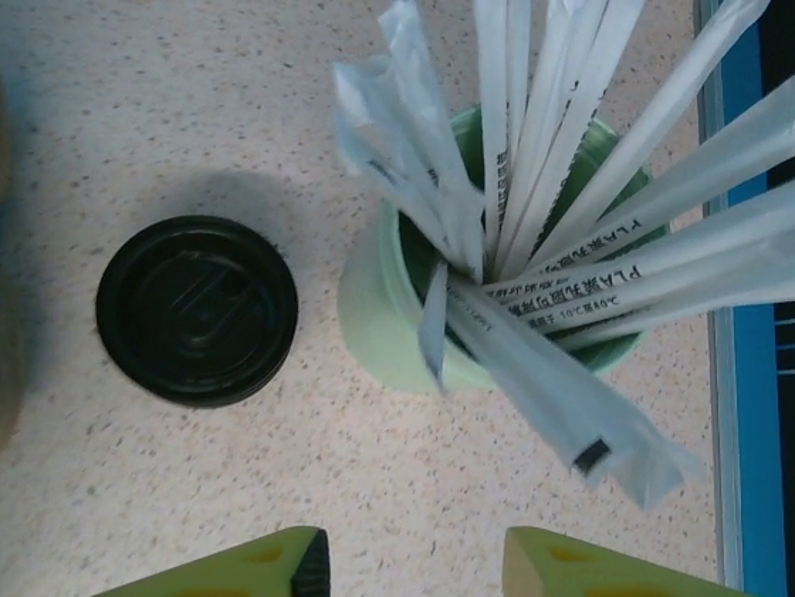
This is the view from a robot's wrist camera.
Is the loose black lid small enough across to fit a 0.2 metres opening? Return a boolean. true
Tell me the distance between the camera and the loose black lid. Looks like 0.273 metres.
